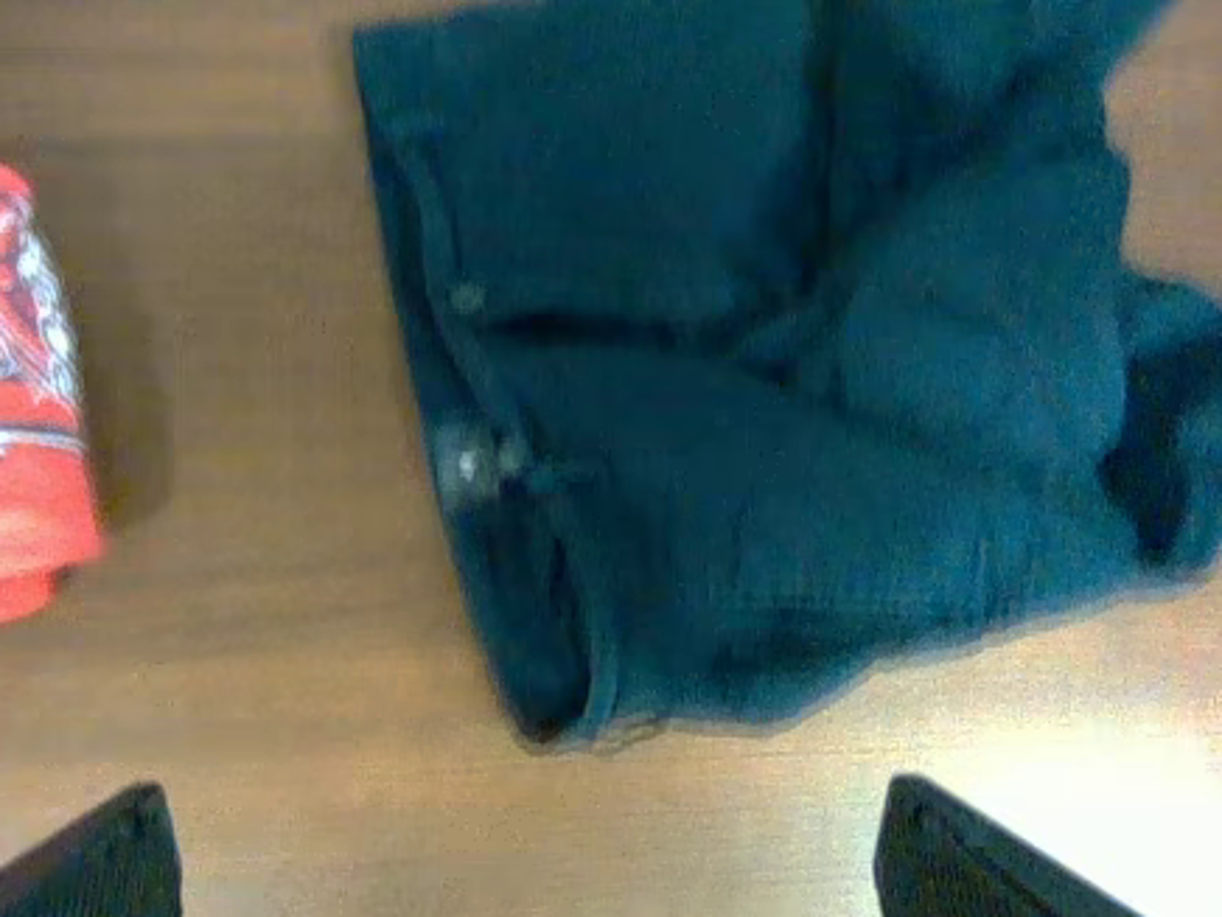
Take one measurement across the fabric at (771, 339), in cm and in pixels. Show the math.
True span ≈ 40.1 cm
Edge pixels: (419, 400), (1141, 277)
Span in the image = √((1141 − 419)² + (400 − 277)²) = 732 px
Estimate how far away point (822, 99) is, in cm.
47.8
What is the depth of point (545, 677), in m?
0.437
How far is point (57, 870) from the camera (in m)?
0.073
